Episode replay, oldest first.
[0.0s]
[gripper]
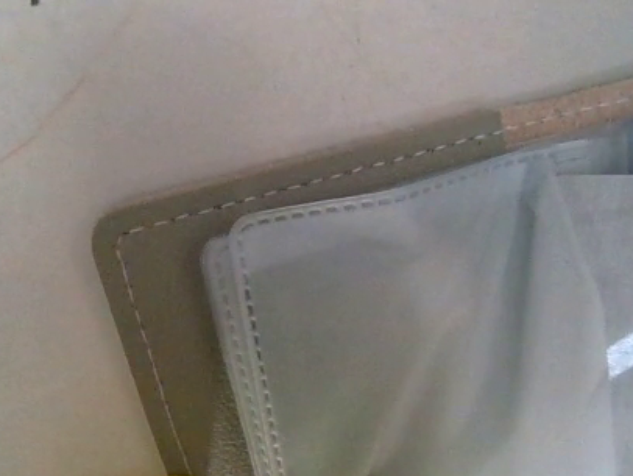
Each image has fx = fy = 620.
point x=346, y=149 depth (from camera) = 8.4 cm
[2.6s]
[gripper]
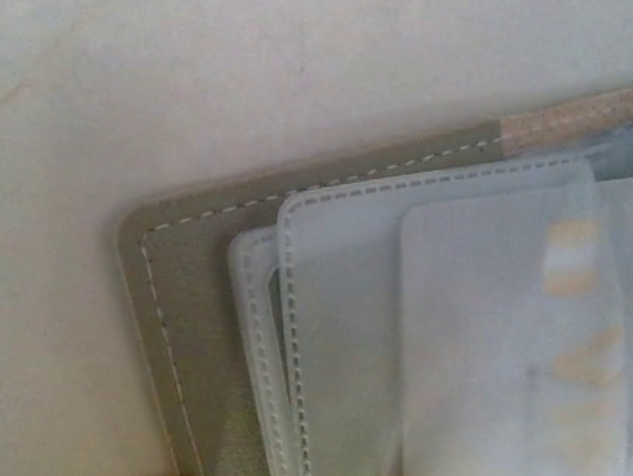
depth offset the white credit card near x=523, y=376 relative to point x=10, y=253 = 2.9 cm
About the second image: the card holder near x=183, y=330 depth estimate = 8.3 cm
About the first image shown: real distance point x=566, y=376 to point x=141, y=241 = 6.7 cm
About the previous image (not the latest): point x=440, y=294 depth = 8.8 cm
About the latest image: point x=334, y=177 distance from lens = 8.9 cm
